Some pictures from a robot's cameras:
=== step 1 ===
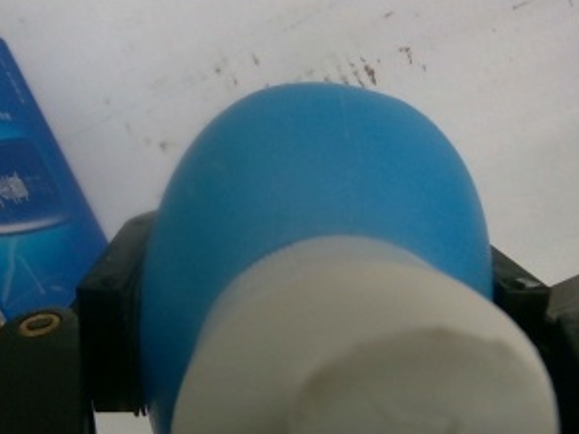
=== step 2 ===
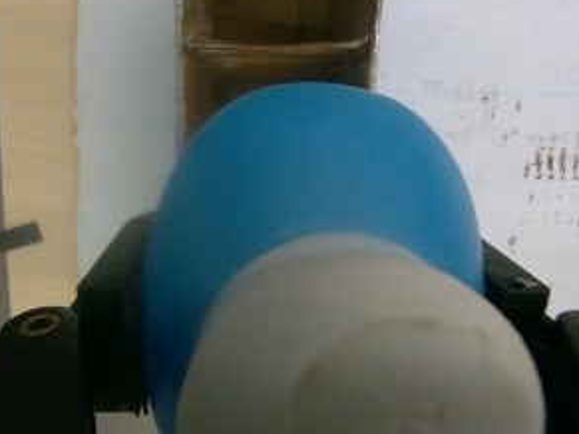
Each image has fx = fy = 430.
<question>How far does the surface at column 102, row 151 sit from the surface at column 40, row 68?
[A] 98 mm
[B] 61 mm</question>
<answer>A</answer>
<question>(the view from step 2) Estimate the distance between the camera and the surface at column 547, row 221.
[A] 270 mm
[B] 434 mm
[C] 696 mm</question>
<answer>B</answer>
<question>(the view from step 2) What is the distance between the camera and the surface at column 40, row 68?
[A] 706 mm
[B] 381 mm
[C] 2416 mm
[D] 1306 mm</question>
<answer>B</answer>
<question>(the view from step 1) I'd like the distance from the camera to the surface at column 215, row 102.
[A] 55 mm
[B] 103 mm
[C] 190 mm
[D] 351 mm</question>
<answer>D</answer>
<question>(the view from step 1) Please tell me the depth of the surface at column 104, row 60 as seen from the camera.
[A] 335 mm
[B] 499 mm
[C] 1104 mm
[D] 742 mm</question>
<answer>A</answer>
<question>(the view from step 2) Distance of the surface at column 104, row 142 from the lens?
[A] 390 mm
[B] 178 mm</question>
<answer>A</answer>
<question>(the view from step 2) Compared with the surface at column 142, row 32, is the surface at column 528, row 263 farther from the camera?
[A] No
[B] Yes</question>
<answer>B</answer>
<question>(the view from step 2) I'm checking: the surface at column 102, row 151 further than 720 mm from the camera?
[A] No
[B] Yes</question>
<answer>A</answer>
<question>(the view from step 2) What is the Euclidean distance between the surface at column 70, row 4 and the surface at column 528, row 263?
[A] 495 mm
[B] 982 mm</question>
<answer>A</answer>
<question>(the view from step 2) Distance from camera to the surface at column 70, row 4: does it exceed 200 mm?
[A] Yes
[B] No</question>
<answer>A</answer>
